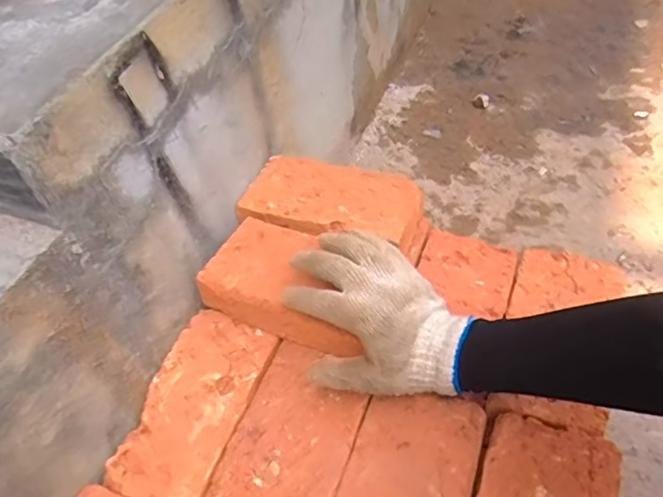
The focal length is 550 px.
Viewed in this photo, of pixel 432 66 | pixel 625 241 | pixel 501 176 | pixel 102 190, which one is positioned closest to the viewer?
pixel 102 190

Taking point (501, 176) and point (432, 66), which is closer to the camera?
point (501, 176)

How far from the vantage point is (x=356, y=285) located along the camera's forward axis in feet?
1.566

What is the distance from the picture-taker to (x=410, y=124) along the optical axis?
101.3 cm

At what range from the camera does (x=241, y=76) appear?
1.946 ft

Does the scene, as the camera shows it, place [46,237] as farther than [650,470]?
No

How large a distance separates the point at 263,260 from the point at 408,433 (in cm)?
22.2

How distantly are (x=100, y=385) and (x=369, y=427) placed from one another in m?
0.241

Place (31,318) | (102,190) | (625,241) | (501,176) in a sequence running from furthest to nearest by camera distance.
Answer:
1. (501,176)
2. (625,241)
3. (102,190)
4. (31,318)

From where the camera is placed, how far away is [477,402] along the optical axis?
0.506 m

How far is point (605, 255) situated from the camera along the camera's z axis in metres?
0.780

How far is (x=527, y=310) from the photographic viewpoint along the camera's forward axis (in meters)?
0.557

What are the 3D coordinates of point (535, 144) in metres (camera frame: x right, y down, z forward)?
(0.352, -0.180, 0.942)

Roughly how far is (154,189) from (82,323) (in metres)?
0.133

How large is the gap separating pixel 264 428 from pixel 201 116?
0.306 metres

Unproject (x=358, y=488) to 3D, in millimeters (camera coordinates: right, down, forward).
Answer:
(22, 202, 462)

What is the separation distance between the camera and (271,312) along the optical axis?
534mm

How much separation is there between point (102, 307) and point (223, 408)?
0.479ft

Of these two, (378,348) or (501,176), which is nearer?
(378,348)

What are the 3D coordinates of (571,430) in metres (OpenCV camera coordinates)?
(0.206, 0.156, 0.468)

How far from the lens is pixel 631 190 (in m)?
0.845

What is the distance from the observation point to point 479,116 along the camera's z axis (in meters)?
1.010

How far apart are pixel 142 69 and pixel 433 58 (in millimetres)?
820
